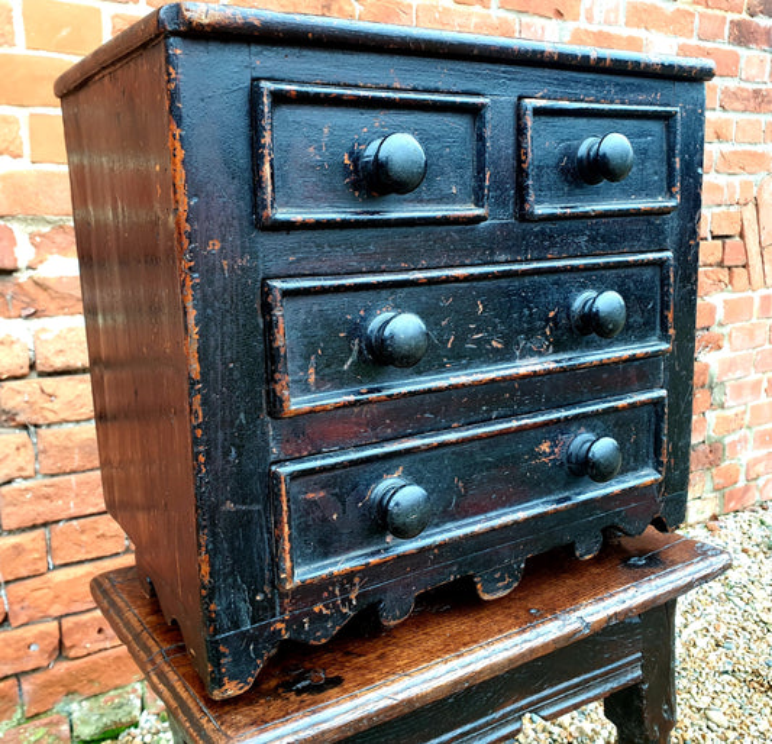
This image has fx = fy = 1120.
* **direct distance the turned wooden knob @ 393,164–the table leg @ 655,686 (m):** 0.609
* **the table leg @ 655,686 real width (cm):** 6.0
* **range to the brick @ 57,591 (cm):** 132.1
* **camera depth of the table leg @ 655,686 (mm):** 1130
